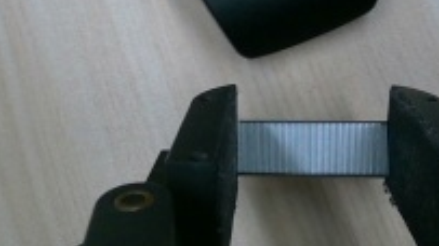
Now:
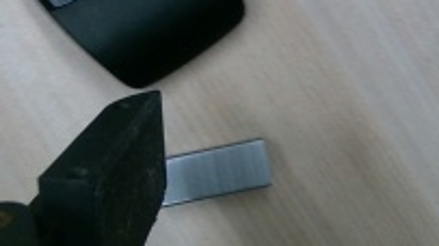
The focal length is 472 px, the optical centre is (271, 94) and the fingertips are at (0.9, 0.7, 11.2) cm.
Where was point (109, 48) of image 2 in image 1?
[230, 8]
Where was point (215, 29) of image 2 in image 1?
[341, 12]
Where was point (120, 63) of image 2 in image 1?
[237, 26]
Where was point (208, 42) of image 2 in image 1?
[331, 25]
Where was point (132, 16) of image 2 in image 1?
out of view
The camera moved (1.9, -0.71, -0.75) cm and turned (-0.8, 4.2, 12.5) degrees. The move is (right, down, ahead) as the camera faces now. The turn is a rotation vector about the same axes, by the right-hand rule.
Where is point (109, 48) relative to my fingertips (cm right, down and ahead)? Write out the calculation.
Same point in image 1: (230, 8)
Lens distortion: small
Corrected for the turn = (230, 8) rotated by (0.8, -4.2, -12.5) degrees = (176, 15)
Parallax in x = 176 - 109 = 67 px
Pixels from centre = 176 - 271 = -95 px
Depth = (focal length * move right - pixels from centre * move ahead) / parallax = (472 * 1.9 - (-95) * (-0.75)) / 67 = (896.8 - 71.25) / 67 = 825.55 / 67 = 12.3 cm
Right of the camera = (x - centre x) * depth / focal length = (109 - 271) * 12.3 / 472 = -4.2 cm
Down from the camera = (y - centre y) * depth / focal length = (48 - 94) * 12.3 / 472 = -1.2 cm
Offset = (right, down, depth) - fingertips = (-4.2, -1.2, 12.3) - (0.9, 0.7, 11.2) = (-5.1, -1.9, 1.1) cm
Between the fingers? no
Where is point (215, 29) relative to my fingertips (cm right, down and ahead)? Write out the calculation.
Same point in image 1: (341, 12)
Lens distortion: small
Corrected for the turn = (341, 12) rotated by (0.8, -4.2, -12.5) degrees = (286, -4)
Parallax in x = 286 - 215 = 71 px
Pixels from centre = 286 - 271 = 15 px
Depth = (focal length * move right - pixels from centre * move ahead) / parallax = (472 * 1.9 - 15 * (-0.75)) / 71 = (896.8 - (-11.25)) / 71 = 908.05 / 71 = 12.8 cm
Right of the camera = (x - centre x) * depth / focal length = (215 - 271) * 12.8 / 472 = -1.5 cm
Down from the camera = (y - centre y) * depth / focal length = (29 - 94) * 12.8 / 472 = -1.8 cm
Offset = (right, down, depth) - fingertips = (-1.5, -1.8, 12.8) - (0.9, 0.7, 11.2) = (-2.4, -2.5, 1.6) cm
Between the fingers? no
